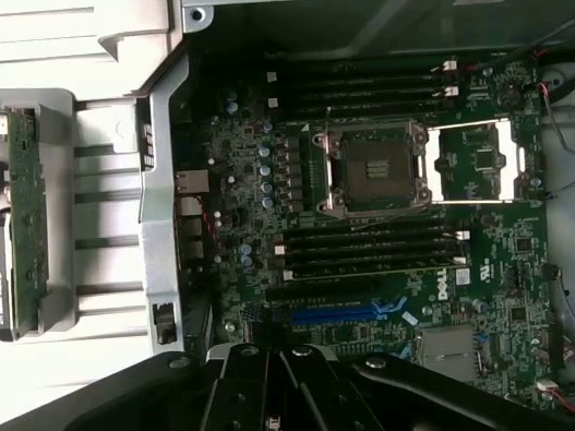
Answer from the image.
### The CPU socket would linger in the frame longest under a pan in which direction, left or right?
Right.

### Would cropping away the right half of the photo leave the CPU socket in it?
No.

